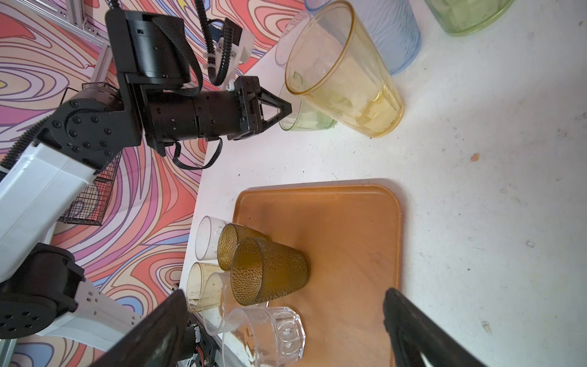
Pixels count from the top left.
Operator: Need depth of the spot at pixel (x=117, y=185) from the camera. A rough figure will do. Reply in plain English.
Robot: Along the camera's viewing axis, the spot at pixel (x=117, y=185) is 69 centimetres out.
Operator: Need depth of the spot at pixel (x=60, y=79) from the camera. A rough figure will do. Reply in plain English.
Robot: Along the camera's viewing axis, the spot at pixel (x=60, y=79) is 62 centimetres out.
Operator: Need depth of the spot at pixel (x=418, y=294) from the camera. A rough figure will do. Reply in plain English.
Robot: Along the camera's viewing axis, the spot at pixel (x=418, y=294) is 20 centimetres out.
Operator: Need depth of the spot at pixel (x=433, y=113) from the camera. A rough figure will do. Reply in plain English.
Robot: Along the camera's viewing axis, the spot at pixel (x=433, y=113) is 23 centimetres out.
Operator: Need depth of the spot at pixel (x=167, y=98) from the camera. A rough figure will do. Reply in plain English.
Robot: Along the camera's viewing axis, the spot at pixel (x=167, y=98) is 24 centimetres out.
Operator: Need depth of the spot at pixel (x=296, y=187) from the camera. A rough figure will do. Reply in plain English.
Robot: Along the camera's viewing axis, the spot at pixel (x=296, y=187) is 38 centimetres out.
